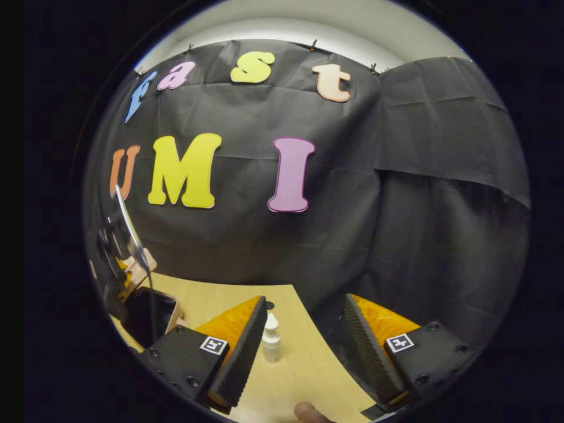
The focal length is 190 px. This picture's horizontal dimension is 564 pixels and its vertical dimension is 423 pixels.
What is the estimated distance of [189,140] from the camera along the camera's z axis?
0.663 m

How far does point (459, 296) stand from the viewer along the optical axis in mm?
421

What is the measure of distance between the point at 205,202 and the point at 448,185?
94.6 centimetres

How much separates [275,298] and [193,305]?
343mm

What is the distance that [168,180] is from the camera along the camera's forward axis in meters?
0.659

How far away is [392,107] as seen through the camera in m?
0.718

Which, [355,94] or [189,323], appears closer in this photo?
[189,323]

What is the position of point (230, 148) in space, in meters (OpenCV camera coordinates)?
(-0.203, -0.278, 0.692)

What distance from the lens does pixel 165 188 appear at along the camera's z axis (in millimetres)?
666

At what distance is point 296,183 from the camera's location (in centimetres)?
75.9

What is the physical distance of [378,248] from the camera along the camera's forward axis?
2.773ft

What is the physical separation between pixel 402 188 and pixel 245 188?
672 mm

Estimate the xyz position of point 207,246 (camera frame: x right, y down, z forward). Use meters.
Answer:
(-0.308, 0.153, 0.734)

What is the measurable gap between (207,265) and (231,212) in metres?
0.283

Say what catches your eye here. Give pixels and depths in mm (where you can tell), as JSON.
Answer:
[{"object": "open case", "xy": [150, 315]}, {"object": "pump bottle", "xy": [271, 337], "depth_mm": 344}]

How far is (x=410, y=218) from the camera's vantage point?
695 mm

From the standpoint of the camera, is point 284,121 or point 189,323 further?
point 284,121
